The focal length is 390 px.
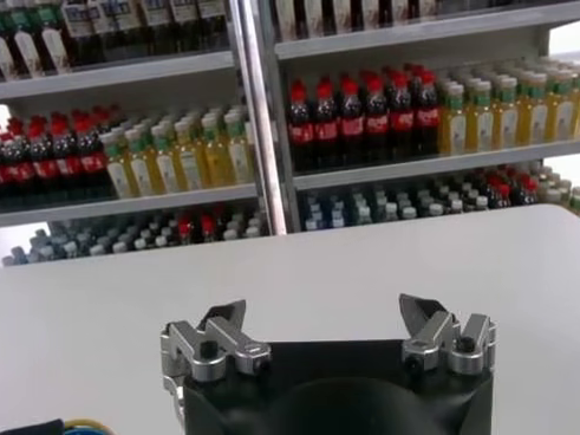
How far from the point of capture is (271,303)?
18.28 inches

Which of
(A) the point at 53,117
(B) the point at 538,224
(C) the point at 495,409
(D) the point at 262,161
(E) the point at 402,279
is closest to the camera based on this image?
(C) the point at 495,409

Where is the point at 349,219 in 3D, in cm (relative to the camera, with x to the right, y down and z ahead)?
(18.8, 0.6, 122.9)

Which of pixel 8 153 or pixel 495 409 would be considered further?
pixel 8 153

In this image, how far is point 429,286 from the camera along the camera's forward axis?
44.4cm

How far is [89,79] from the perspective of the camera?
108.6 centimetres

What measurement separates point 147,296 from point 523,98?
3.500 ft

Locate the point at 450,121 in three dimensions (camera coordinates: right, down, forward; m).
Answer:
(0.446, -0.266, 1.058)

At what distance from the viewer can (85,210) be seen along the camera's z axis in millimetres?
1195

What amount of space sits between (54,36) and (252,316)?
3.409ft

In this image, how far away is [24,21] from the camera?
42.39 inches

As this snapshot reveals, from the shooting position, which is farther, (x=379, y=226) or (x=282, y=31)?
(x=282, y=31)

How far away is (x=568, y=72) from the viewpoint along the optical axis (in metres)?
1.010

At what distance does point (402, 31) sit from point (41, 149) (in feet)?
3.459

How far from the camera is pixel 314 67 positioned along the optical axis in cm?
133.4

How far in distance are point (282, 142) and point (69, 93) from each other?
2.783 ft

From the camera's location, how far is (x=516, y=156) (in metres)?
1.054

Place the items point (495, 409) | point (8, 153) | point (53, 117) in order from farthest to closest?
point (53, 117) > point (8, 153) > point (495, 409)

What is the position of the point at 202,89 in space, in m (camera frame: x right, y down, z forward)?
(-0.304, -0.449, 1.399)

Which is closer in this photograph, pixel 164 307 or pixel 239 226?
pixel 164 307

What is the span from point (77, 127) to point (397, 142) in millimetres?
910

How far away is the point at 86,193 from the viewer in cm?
120.9

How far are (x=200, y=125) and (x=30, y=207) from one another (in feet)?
1.866
